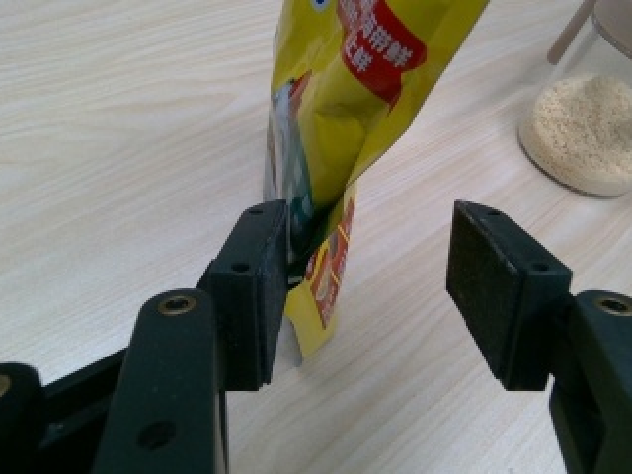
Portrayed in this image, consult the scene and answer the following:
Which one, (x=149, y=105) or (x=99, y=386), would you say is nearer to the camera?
(x=99, y=386)

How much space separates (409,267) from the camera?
19.1 centimetres

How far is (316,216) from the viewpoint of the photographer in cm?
8.6

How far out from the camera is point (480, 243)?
92 millimetres

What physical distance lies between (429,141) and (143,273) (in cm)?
16.9

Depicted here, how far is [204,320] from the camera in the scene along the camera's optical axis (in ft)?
0.23

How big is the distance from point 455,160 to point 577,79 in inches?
2.87

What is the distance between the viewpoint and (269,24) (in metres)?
0.29

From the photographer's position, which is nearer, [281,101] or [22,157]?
[281,101]

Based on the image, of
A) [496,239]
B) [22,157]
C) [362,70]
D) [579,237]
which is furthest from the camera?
[579,237]

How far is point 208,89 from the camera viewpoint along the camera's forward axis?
24.3cm

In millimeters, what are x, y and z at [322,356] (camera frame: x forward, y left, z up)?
(161, -3, -45)

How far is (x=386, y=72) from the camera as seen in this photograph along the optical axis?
0.06m

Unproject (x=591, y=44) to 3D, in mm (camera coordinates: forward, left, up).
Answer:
(198, -133, 93)

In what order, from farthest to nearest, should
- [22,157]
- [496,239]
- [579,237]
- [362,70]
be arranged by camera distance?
1. [579,237]
2. [22,157]
3. [496,239]
4. [362,70]

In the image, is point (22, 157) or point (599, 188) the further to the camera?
point (599, 188)

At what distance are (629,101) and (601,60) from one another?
25 millimetres

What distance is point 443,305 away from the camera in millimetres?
182

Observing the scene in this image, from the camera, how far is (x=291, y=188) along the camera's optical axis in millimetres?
91

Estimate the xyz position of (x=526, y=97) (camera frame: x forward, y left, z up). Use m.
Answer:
(0.293, -0.148, 0.098)

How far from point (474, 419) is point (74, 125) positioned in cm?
21.9

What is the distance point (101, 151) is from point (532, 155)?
23.1cm

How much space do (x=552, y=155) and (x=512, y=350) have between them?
19.5 centimetres
